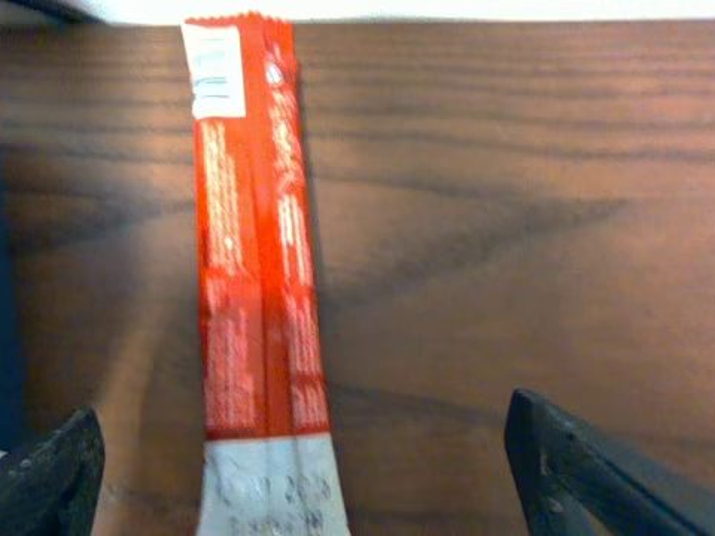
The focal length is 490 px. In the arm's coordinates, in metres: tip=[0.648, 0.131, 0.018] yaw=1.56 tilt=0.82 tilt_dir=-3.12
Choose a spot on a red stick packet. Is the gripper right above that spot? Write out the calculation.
Red stick packet: at (252, 255)
Spot straight below the gripper: (293, 445)
Gap right in the image ≈ -0.010 m
Gap up in the image ≈ 0.045 m
Image right, in the arm's axes = (cos(yaw), sin(yaw)) = (cos(1.56), sin(1.56)) = (0.011, 1.000)
Image up, in the arm's axes = (-sin(yaw), cos(yaw)) = (-1.000, 0.011)
Move = gap right * image right + gap up * image up = -0.010 * (0.011, 1.000) + 0.045 * (-1.000, 0.011) = (-0.045, -0.010) m
Goal = tip + move = (0.648, 0.131) + (-0.045, -0.010) = (0.603, 0.121) m
Length of the move = sqrt((-0.045)^2 + (-0.010)^2) = 0.046 m
Lined up (within 0.02 m)? 0.046 >= 0.02, so no
